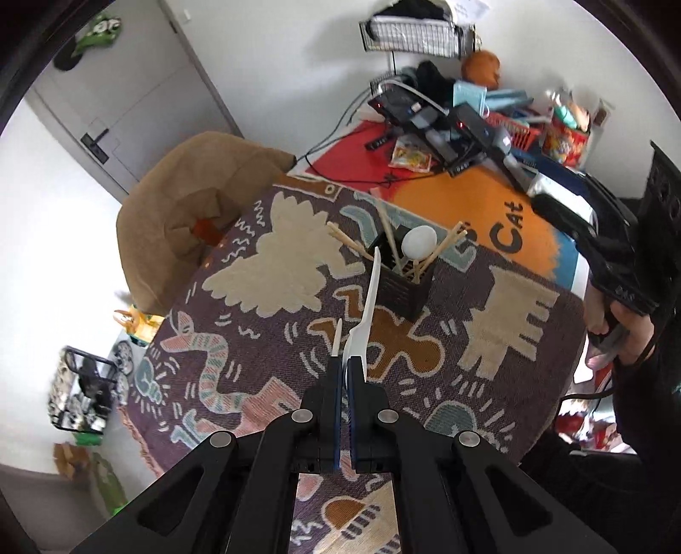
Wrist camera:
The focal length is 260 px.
### Depth of point (x=386, y=304) from the viewer?
15.1 in

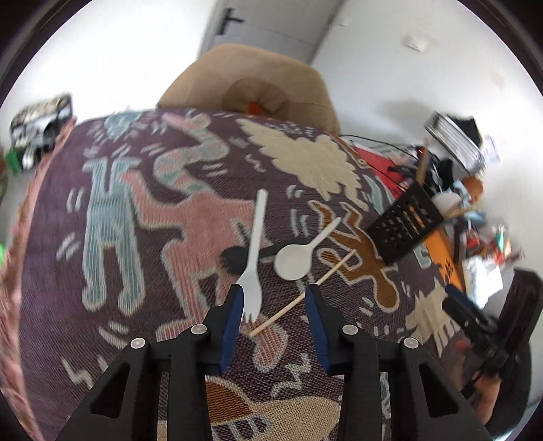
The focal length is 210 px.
### Depth of point (x=332, y=353) from the viewer?
2.6 in

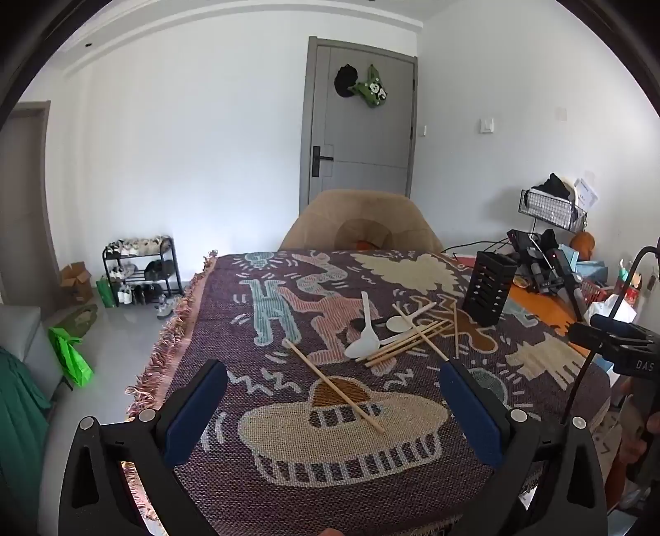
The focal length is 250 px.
### Depth of point (x=230, y=447) from the viewer?
7.9 in

